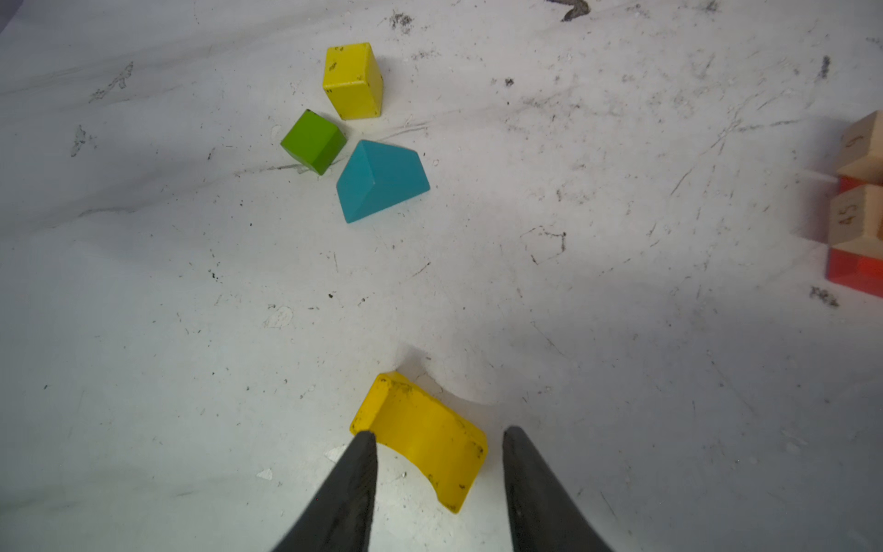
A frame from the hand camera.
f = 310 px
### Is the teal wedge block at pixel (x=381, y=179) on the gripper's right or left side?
Should be left.

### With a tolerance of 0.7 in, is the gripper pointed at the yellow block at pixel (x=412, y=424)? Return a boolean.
false

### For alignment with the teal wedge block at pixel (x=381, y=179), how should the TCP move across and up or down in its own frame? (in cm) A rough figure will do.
It's 3 cm to the left and 5 cm up.

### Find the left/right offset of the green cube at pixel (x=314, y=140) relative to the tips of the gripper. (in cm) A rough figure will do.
Just about 8 cm to the left.

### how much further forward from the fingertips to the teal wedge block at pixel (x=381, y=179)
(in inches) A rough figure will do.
Estimated 5 in.

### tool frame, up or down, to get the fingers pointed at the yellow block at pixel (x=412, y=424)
To aim directly at the yellow block at pixel (x=412, y=424), the end effector must shift, in its own frame, down.

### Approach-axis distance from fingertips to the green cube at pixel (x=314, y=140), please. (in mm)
Around 155 mm to go.

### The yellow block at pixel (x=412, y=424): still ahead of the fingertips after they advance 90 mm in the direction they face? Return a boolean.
false

